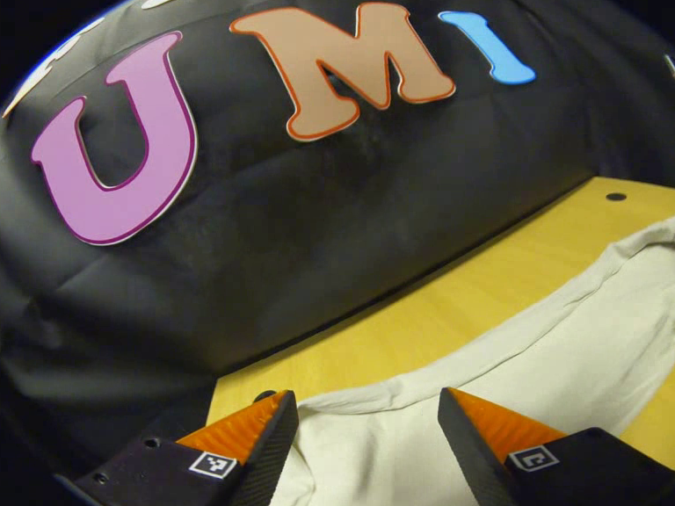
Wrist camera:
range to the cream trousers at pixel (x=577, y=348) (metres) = 0.191
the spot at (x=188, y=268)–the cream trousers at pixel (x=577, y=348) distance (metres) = 0.492
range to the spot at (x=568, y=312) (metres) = 0.235
